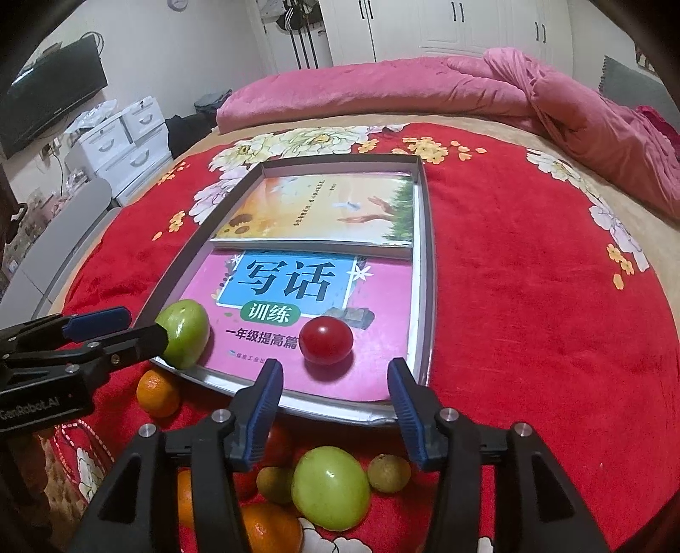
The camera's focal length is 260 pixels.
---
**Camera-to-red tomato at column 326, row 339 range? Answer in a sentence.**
Measured from the camera, the red tomato at column 326, row 339 is 14.8 centimetres away.

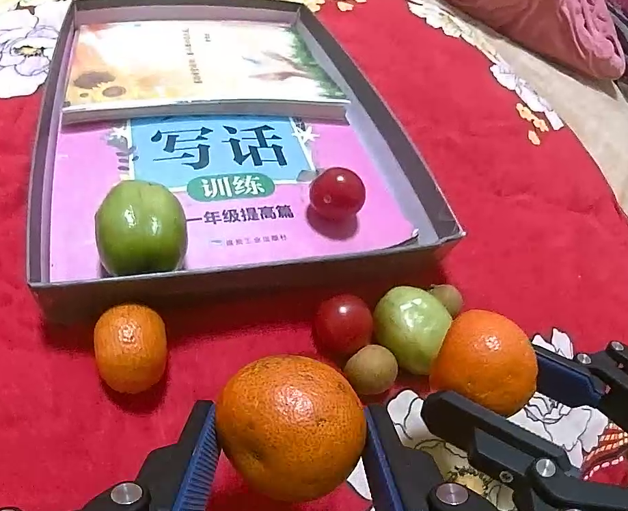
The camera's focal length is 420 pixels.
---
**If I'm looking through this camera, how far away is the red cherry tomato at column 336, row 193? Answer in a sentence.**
The z-distance from the camera to the red cherry tomato at column 336, row 193 is 23.2 centimetres.

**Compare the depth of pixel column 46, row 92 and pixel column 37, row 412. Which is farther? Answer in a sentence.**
As for pixel column 46, row 92 and pixel column 37, row 412, the farther away is pixel column 46, row 92.

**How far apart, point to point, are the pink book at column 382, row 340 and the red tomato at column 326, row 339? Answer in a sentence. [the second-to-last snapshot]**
A string stretched from the pink book at column 382, row 340 to the red tomato at column 326, row 339 would measure 4.3 centimetres.

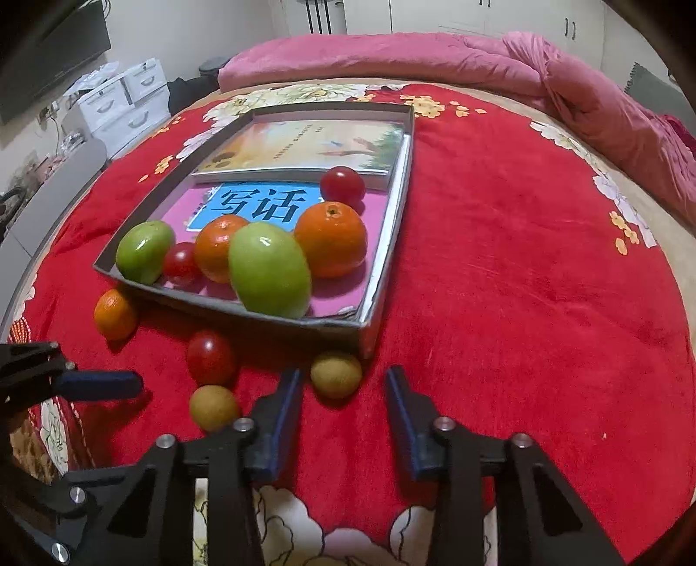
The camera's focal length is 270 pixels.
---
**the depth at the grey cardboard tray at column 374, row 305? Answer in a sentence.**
Looking through the camera, the grey cardboard tray at column 374, row 305 is about 10.6 centimetres away.

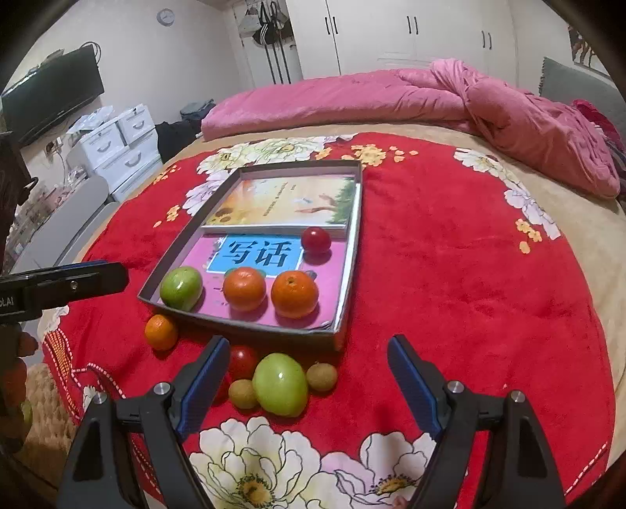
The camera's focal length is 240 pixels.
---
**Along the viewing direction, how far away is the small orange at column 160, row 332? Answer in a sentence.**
The small orange at column 160, row 332 has a depth from the camera of 20.2 centimetres.

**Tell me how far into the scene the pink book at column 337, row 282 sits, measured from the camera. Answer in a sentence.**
As far as I can tell, the pink book at column 337, row 282 is 23.5 centimetres from the camera.

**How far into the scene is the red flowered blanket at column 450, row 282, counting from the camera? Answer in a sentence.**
In camera coordinates, the red flowered blanket at column 450, row 282 has a depth of 20.9 centimetres.

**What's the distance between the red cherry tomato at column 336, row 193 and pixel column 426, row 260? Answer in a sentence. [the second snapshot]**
In the real scene, the red cherry tomato at column 336, row 193 and pixel column 426, row 260 are separated by 6.4 centimetres, point to point.

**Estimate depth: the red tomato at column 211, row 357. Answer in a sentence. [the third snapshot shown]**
From the lens, the red tomato at column 211, row 357 is about 11.9 centimetres away.

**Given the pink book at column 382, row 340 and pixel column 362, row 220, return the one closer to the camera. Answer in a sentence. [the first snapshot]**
From the camera's viewpoint, the closer of the pink book at column 382, row 340 and pixel column 362, row 220 is the pink book at column 382, row 340.

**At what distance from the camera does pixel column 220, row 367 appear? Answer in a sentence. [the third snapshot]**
The camera sees pixel column 220, row 367 at a depth of 12.0 centimetres.

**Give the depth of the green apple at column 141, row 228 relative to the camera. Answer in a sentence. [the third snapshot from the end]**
As far as I can tell, the green apple at column 141, row 228 is 16.7 centimetres from the camera.

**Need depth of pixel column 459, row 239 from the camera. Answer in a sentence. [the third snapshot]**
The camera is separated from pixel column 459, row 239 by 15.9 centimetres.

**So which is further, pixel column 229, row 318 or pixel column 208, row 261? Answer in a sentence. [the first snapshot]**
Of pixel column 229, row 318 and pixel column 208, row 261, the more remote from the camera is pixel column 208, row 261.

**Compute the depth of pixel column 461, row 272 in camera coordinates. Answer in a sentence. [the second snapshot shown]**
Seen from the camera, pixel column 461, row 272 lies at a depth of 26.1 centimetres.

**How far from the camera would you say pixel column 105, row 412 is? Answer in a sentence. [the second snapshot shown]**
The camera sees pixel column 105, row 412 at a depth of 15.6 centimetres.

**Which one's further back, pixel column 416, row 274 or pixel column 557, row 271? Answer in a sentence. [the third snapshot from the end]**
Depth comparison of pixel column 416, row 274 and pixel column 557, row 271: the farther is pixel column 557, row 271.

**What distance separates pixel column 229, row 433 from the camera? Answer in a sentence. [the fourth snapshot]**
In camera coordinates, pixel column 229, row 433 has a depth of 15.5 centimetres.

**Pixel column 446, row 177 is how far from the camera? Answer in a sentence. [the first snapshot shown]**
The range from the camera to pixel column 446, row 177 is 27.7 centimetres.

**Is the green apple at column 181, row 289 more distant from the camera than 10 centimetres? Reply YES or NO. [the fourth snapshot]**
YES

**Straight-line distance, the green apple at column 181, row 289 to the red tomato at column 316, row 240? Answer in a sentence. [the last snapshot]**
The real-world distance between the green apple at column 181, row 289 and the red tomato at column 316, row 240 is approximately 14.8 centimetres.

